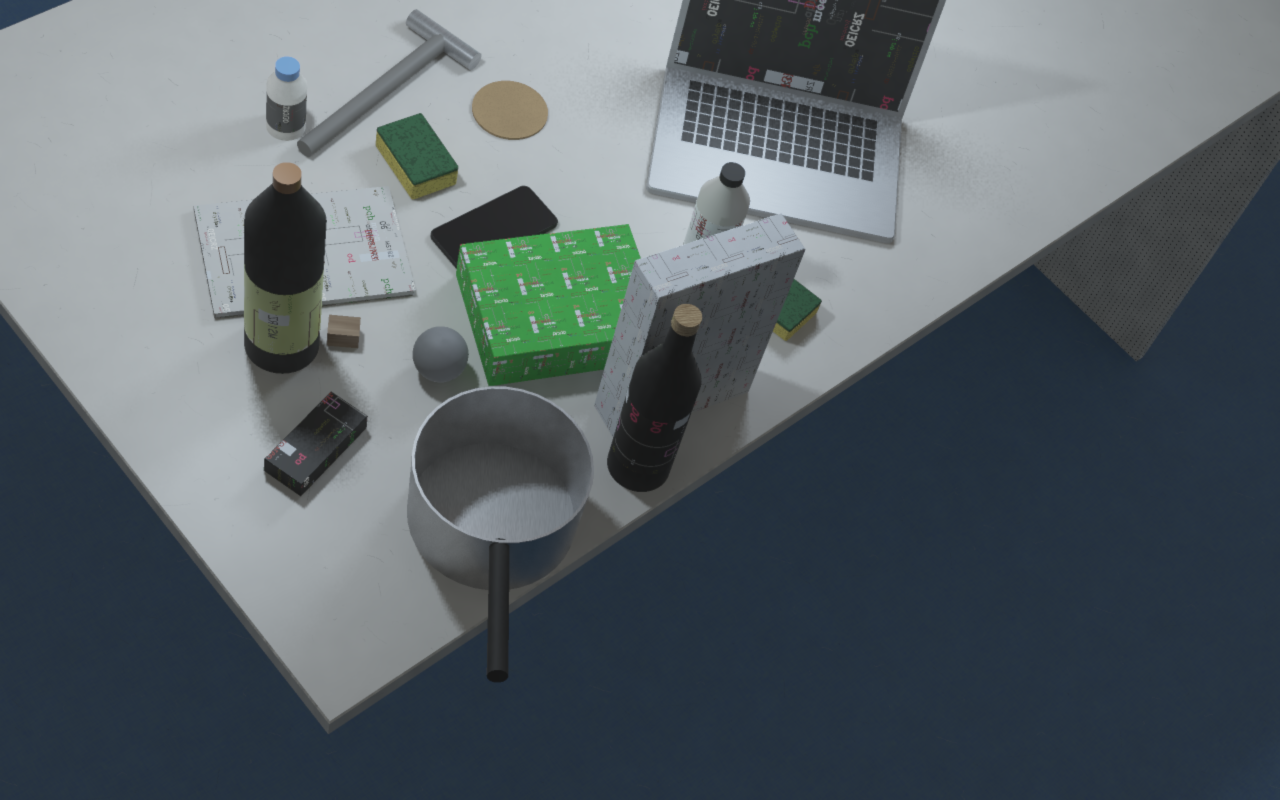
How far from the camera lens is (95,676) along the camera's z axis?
9.294 ft

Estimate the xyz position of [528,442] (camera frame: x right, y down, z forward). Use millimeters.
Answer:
(-129, 49, 2189)

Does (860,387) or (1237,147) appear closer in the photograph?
(1237,147)

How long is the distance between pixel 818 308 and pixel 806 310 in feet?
0.09

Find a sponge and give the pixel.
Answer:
[416, 156]

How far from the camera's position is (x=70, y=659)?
2.84 m

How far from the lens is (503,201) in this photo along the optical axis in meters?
2.40

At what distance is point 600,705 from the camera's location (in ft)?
9.68

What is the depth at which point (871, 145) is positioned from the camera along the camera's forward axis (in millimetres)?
2560

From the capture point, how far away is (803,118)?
2.57m

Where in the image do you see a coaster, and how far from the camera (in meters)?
(509, 110), 2.493 meters

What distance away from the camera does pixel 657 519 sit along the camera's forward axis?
3156 mm

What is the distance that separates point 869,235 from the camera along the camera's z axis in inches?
97.40

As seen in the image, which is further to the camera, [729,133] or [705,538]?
[705,538]

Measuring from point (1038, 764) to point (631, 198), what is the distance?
1214 mm

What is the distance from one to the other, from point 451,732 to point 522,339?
893 mm

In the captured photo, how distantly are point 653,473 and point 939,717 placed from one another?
1.08 m

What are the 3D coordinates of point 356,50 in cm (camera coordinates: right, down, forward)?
(-37.7, -46.5, 250.9)
